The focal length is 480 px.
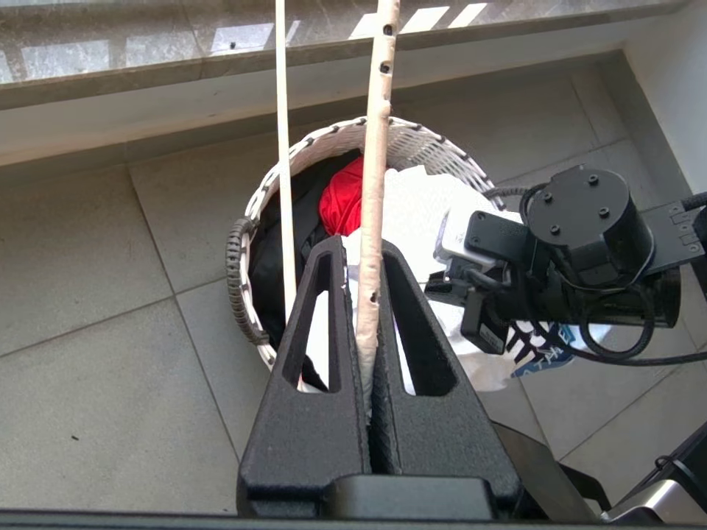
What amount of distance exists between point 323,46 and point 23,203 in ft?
1.65

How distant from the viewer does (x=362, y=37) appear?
0.70 m

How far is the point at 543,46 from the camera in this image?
3.569 ft

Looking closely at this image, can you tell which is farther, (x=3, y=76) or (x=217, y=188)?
(x=217, y=188)

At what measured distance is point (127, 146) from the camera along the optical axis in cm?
72.6

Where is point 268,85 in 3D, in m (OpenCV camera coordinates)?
(-0.133, -0.279, 0.733)

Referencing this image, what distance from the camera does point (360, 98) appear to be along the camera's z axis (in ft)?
3.08

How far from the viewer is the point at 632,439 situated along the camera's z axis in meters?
1.16

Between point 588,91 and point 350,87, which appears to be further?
point 588,91

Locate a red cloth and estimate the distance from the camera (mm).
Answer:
(344, 202), 575 mm

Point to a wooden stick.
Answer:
(370,185)

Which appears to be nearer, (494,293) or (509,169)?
(494,293)

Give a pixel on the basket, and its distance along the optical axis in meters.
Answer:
(429, 147), 0.645 meters

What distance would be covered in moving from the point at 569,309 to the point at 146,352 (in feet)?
2.02

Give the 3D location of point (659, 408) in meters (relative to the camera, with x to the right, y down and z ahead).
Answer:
(0.743, 0.352, 1.221)

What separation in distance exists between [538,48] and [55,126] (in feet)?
3.22

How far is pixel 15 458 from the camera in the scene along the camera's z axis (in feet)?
2.00

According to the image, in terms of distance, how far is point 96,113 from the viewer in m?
0.60

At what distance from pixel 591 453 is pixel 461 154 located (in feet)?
2.67

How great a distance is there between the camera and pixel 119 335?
0.71 metres
